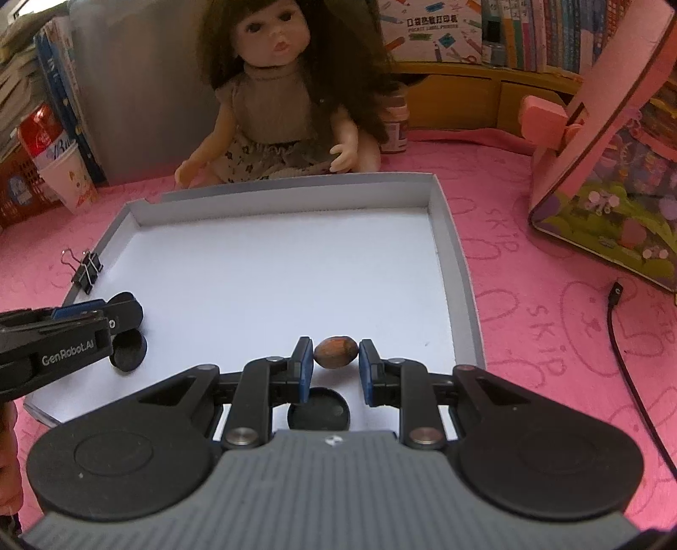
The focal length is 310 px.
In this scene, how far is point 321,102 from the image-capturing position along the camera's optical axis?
259 mm

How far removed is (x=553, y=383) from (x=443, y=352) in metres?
0.078

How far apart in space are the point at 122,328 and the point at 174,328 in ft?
0.135

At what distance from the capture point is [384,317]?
19.8 cm

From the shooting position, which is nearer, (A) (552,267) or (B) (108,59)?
(A) (552,267)

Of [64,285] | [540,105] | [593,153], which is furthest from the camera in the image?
[64,285]

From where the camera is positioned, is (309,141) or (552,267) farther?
(309,141)

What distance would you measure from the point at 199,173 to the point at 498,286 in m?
0.294

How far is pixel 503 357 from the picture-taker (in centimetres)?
17.0

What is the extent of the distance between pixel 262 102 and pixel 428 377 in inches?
10.93

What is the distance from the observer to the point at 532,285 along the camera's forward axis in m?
0.199

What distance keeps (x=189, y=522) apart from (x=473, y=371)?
8.3cm

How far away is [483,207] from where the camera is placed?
0.844 ft

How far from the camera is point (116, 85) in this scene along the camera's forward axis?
29.7 cm

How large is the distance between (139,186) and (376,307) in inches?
14.12

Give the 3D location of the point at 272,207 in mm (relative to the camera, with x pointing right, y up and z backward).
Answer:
(-55, 55, -268)

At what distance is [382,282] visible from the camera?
215mm

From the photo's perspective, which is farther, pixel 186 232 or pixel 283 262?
pixel 186 232

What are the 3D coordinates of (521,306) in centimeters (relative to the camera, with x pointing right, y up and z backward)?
(12.9, -2.5, -19.1)

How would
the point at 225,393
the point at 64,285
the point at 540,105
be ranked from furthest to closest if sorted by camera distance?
the point at 64,285 > the point at 540,105 > the point at 225,393

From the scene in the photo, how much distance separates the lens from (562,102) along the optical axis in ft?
0.897

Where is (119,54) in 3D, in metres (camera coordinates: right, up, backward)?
(-0.287, 0.287, -0.268)

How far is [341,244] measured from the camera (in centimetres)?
24.2
